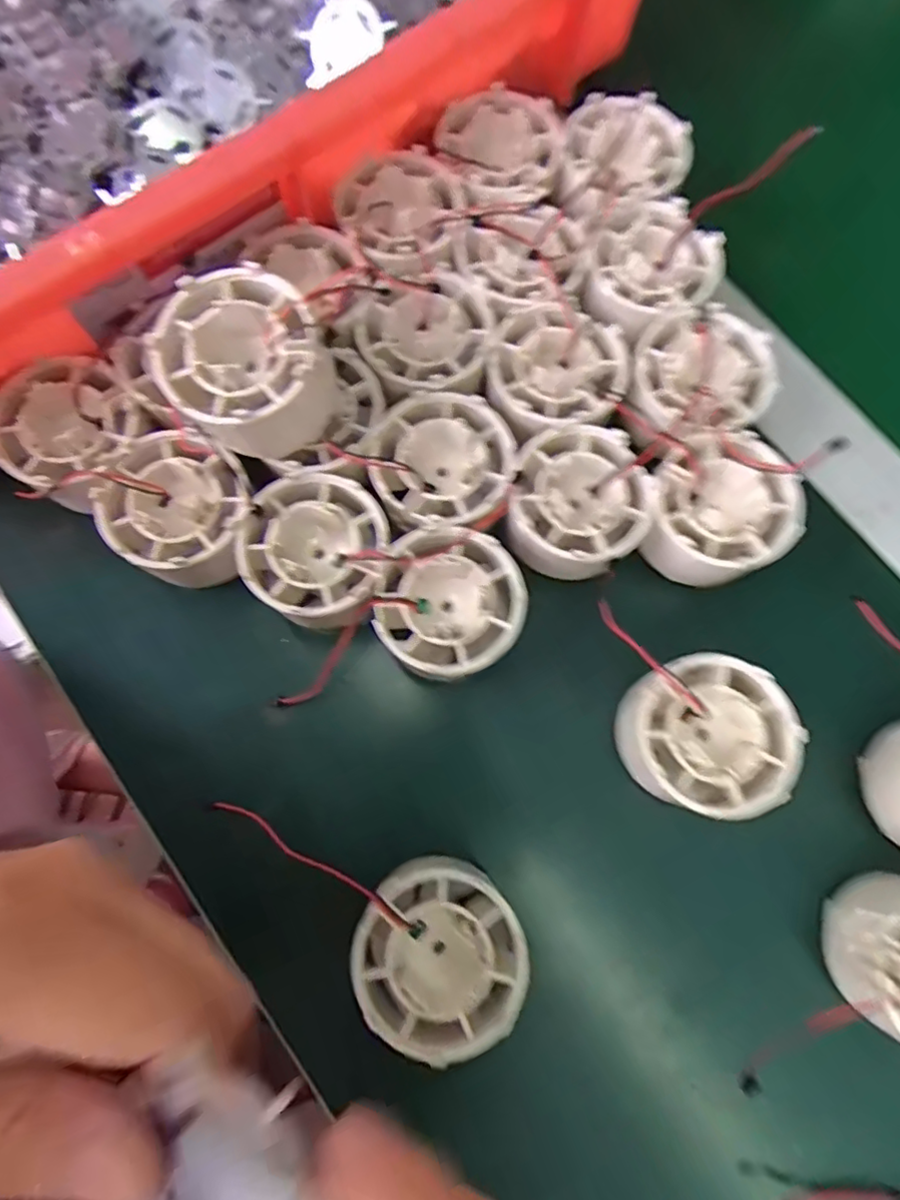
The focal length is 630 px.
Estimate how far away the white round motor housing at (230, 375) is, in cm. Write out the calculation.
Edge pixels: (146, 363), (333, 363)
Actual size: about 6.4 cm
Size in pixels = 333 - 146 = 187 px
Distance = focal length * actual size / size in pixels = 630 * 6.4 / 187 = 21.6 cm
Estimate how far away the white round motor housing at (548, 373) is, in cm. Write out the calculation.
Edge pixels: (486, 373), (629, 373)
Actual size: about 5.6 cm
Size in pixels = 629 - 486 = 143 px
Distance = focal length * actual size / size in pixels = 630 * 5.6 / 143 = 24.7 cm
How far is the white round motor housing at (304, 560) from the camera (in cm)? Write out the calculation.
Edge pixels: (313, 471), (313, 630)
Actual size: about 6.0 cm
Size in pixels = 630 - 471 = 159 px
Distance = focal length * actual size / size in pixels = 630 * 6.0 / 159 = 23.8 cm
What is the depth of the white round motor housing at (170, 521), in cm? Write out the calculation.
Edge pixels: (89, 495), (250, 495)
Actual size: about 6.1 cm
Size in pixels = 250 - 89 = 161 px
Distance = focal length * actual size / size in pixels = 630 * 6.1 / 161 = 23.9 cm
